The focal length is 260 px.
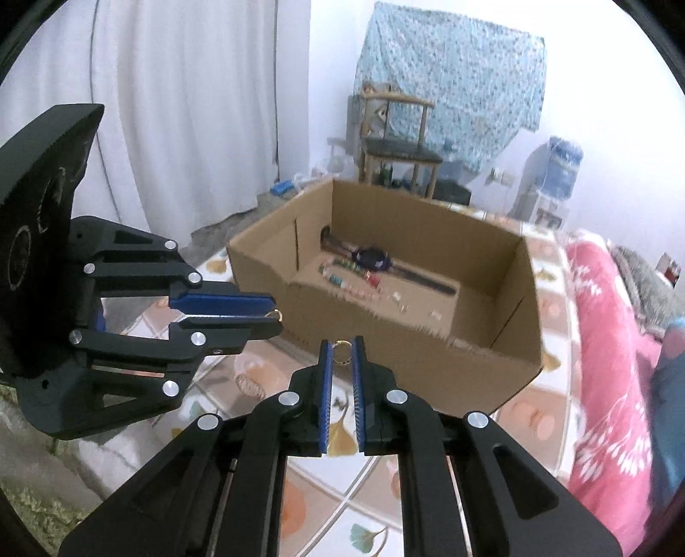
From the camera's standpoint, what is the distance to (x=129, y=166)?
2.568ft

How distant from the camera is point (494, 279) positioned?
33.4 cm

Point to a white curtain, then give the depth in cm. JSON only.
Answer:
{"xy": [192, 107], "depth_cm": 91.7}

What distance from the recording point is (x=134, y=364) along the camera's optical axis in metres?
0.08

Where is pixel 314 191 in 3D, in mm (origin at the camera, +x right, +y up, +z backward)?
(-35, 128, -350)

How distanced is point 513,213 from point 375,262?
1.75m

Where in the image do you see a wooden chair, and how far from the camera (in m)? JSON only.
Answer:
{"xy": [397, 146], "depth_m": 1.301}

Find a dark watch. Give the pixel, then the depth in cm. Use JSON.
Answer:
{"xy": [372, 257], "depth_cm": 38.3}

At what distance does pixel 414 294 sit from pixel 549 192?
1.55m

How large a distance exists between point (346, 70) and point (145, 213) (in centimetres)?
161.0

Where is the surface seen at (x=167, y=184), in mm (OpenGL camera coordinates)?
(-827, 476, -1004)

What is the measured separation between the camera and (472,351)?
0.16 meters

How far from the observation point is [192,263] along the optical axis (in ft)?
3.65

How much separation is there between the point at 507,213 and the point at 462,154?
21.31 inches

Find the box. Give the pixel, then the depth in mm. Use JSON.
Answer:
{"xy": [428, 355], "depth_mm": 186}

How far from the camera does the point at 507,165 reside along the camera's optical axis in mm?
1402

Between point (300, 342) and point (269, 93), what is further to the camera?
point (269, 93)

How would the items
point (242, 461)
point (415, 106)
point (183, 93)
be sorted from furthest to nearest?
1. point (415, 106)
2. point (183, 93)
3. point (242, 461)

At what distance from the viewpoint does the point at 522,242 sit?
27.6 cm

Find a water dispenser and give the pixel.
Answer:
[561,166]

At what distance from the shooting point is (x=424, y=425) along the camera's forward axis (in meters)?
0.07

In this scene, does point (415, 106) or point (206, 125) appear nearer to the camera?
point (206, 125)
